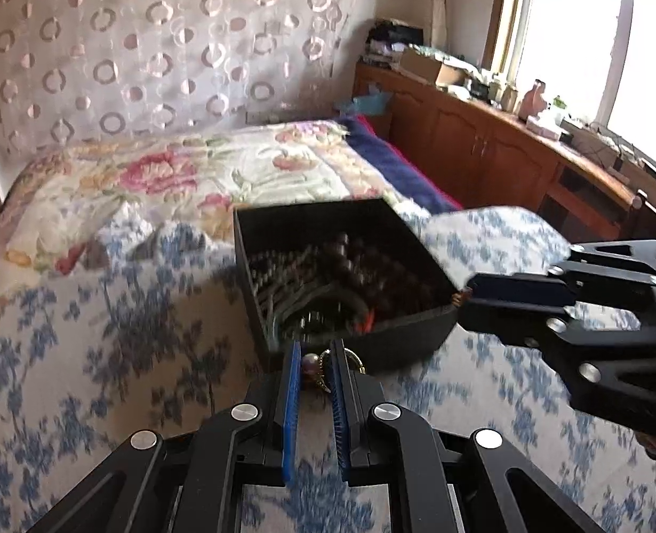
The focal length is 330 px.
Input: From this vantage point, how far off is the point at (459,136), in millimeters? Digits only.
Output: 1434
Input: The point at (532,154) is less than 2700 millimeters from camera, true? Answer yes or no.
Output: yes
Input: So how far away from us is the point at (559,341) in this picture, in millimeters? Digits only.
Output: 104
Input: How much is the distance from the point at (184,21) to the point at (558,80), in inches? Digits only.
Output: 82.2
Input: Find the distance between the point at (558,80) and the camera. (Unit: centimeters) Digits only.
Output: 126.1
